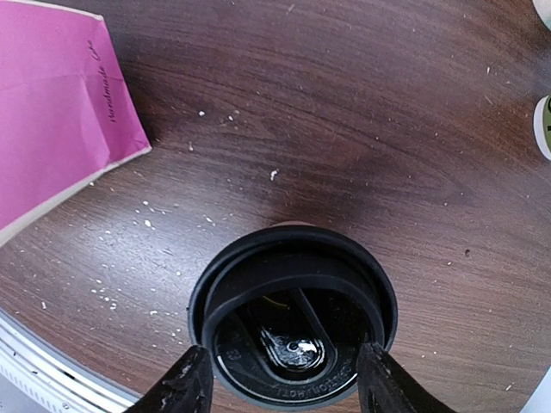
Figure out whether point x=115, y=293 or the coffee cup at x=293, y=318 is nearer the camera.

the coffee cup at x=293, y=318

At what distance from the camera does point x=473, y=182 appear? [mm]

192 millimetres

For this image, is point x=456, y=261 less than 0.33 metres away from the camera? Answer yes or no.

yes

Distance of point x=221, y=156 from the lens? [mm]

198 millimetres

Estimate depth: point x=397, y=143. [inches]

7.5 inches

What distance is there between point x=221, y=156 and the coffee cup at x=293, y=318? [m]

0.127 metres

